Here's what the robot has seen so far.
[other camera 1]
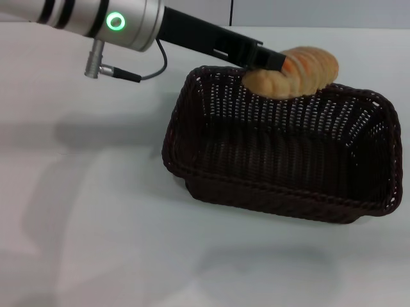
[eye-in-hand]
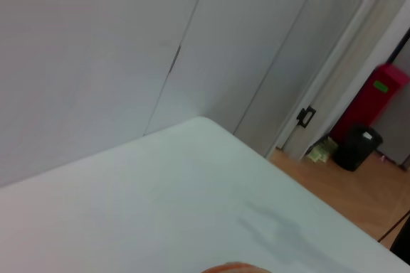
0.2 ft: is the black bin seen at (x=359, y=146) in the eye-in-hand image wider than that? yes
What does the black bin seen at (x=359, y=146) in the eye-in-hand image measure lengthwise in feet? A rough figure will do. End to end, the black bin seen at (x=359, y=146) in the eye-in-hand image spans about 1 ft.
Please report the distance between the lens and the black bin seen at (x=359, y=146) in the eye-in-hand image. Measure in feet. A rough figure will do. The black bin seen at (x=359, y=146) in the eye-in-hand image appears at a camera distance of 8 ft.
